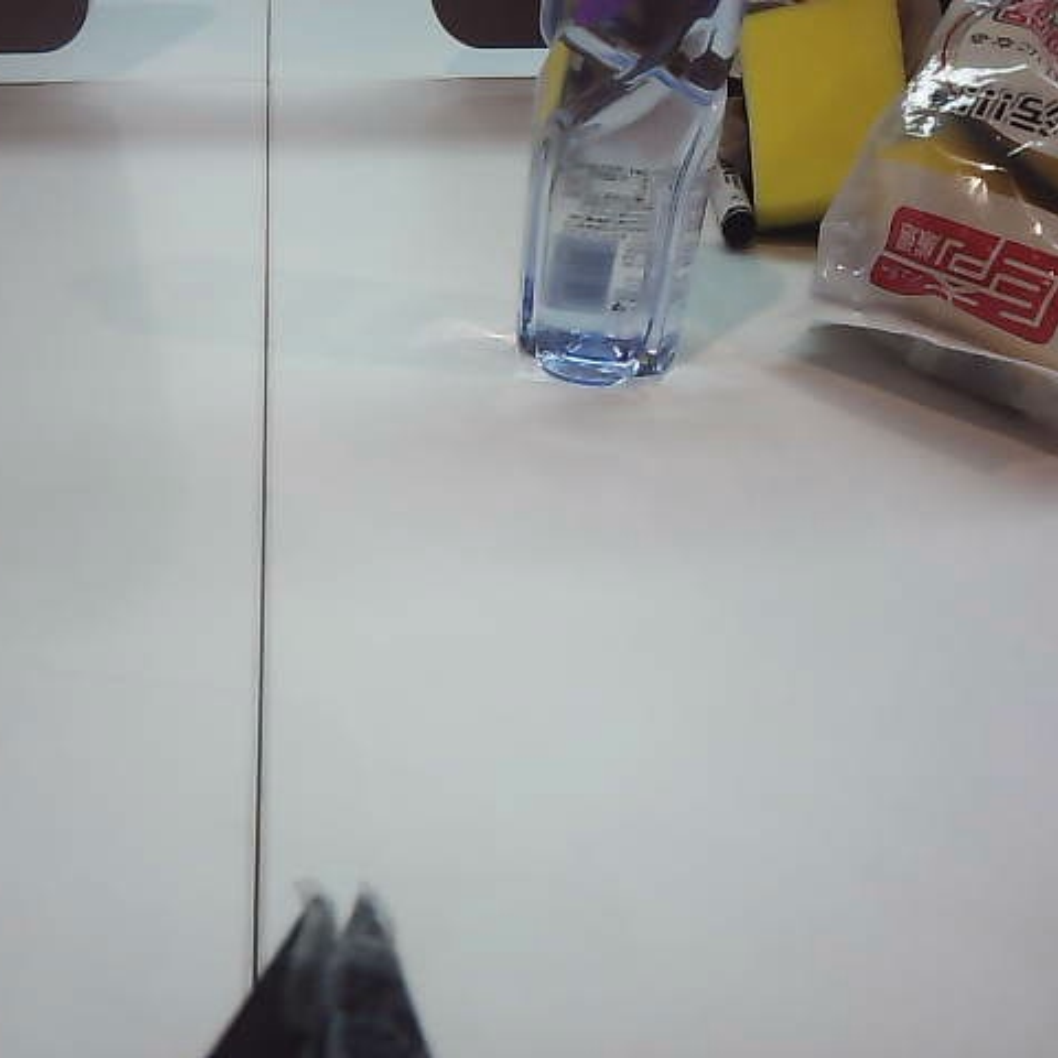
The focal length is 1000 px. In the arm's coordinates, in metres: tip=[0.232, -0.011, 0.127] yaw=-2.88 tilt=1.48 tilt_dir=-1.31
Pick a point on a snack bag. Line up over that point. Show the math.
Snack bag: pixel (977, 230)
Where the gripper would land: below the picture
Offset right in the picture ≈ 0.176 m
Offset up in the picture ≈ 0.261 m
Picture right, in the arm's axes = (cos(yaw), sin(yaw)) = (cos(-2.88), sin(-2.88)) = (-0.966, -0.259)
Picture up, in the arm's axes = (-sin(yaw), cos(yaw)) = (0.259, -0.966)
Move = offset right · picture right + offset up · picture up = 0.176 · (-0.966, -0.259) + 0.261 · (0.259, -0.966) = (-0.102, -0.298) m
New position = tip + move = (0.232, -0.011) + (-0.102, -0.298) = (0.130, -0.309) m
Length of the move = √((-0.102)² + (-0.298)²) = 0.315 m
Lined up to begin with (within 0.02 m)? 0.315 ≥ 0.02, so no
